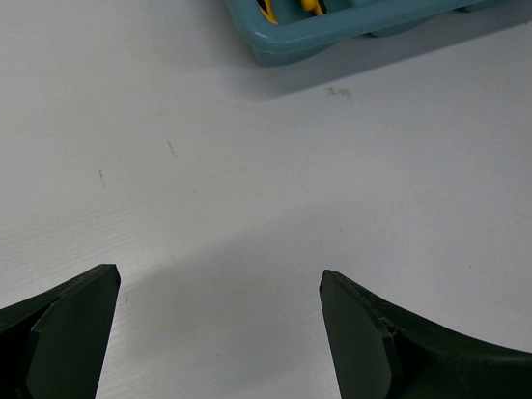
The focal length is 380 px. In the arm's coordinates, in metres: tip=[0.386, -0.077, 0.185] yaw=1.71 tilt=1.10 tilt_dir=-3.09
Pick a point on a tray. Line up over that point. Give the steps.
Tray: at (309, 43)
Going straight down, the gripper lands at: (187, 297)
Gap right in the image ≈ 0.074 m
Gap up in the image ≈ 0.176 m
Image right, in the arm's axes = (cos(yaw), sin(yaw)) = (cos(1.71), sin(1.71)) = (-0.139, 0.990)
Image up, in the arm's axes = (-sin(yaw), cos(yaw)) = (-0.990, -0.139)
Move = gap right × image right + gap up × image up = 0.074 × (-0.139, 0.990) + 0.176 × (-0.990, -0.139) = (-0.185, 0.049) m
Goal = tip + move = (0.386, -0.077) + (-0.185, 0.049) = (0.201, -0.028) m
Length of the move = √((-0.185)² + 0.049²) = 0.191 m
Lined up already (within 0.02 m)? 0.191 ≥ 0.02, so no
